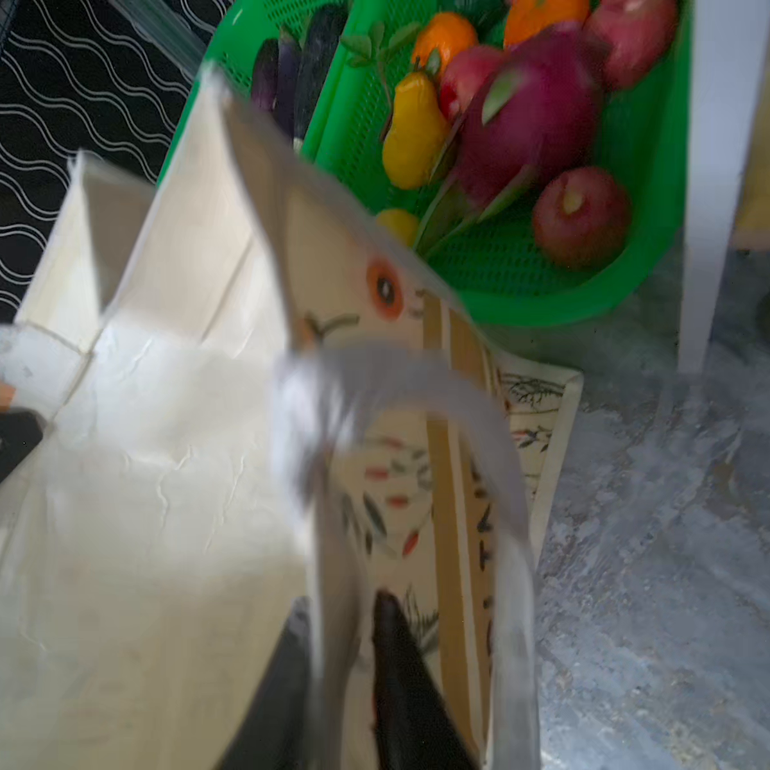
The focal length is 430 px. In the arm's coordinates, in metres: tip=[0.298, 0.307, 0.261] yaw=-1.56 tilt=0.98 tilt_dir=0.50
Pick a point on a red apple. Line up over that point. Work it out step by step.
Red apple: pixel (479, 59)
Where the gripper would land: (554, 568)
Offset right in the picture ≈ 0.017 m (measured parallel to the ground, though from here the point appears left of the landing spot)
Offset up in the picture ≈ 0.355 m
Picture right, in the arm's axes = (cos(yaw), sin(yaw)) = (cos(-1.56), sin(-1.56)) = (0.011, -1.000)
Picture up, in the arm's axes = (-sin(yaw), cos(yaw)) = (1.000, 0.011)
Move = offset right · picture right + offset up · picture up = 0.017 · (0.011, -1.000) + 0.355 · (1.000, 0.011) = (0.355, -0.013) m
New position = tip + move = (0.298, 0.307) + (0.355, -0.013) = (0.653, 0.294) m
Distance to move = √(0.355² + (-0.013)²) = 0.355 m
Lined up already (within 0.02 m)? 0.355 ≥ 0.02, so no
